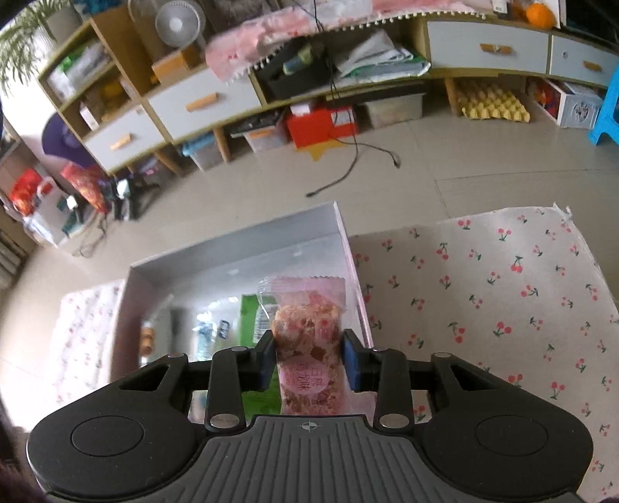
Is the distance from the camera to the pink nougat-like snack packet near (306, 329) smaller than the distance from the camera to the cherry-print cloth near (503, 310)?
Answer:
yes
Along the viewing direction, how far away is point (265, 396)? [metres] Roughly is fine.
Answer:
~0.18 m
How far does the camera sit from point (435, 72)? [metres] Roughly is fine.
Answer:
~0.67 m
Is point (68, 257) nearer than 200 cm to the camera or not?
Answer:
yes
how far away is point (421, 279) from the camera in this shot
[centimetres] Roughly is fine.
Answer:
~24 cm
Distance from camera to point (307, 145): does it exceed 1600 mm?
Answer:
no
